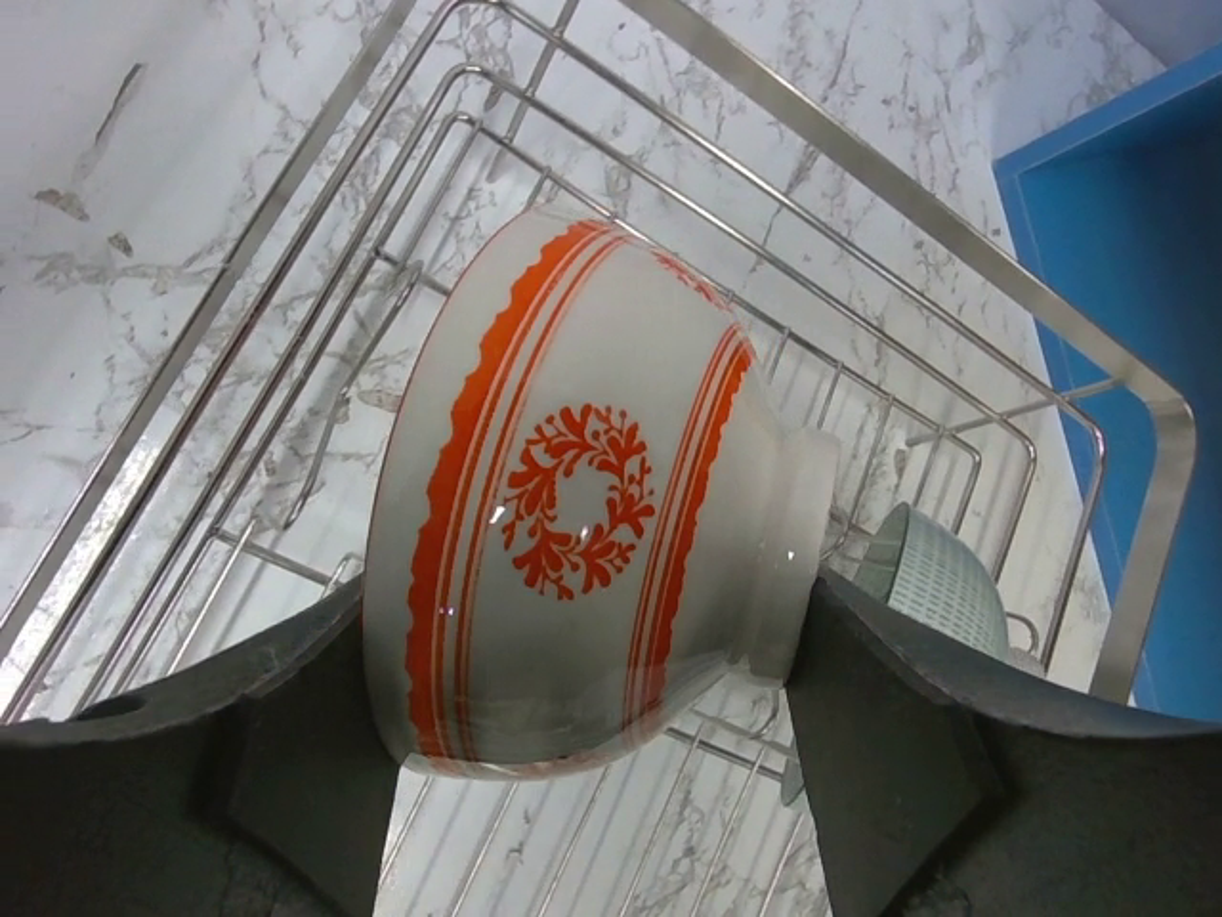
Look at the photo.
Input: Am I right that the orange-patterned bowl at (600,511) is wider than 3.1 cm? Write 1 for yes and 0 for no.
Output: 1
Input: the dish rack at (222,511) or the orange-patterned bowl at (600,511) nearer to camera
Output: the orange-patterned bowl
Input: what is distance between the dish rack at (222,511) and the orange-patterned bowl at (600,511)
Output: Approximately 20.5 cm.
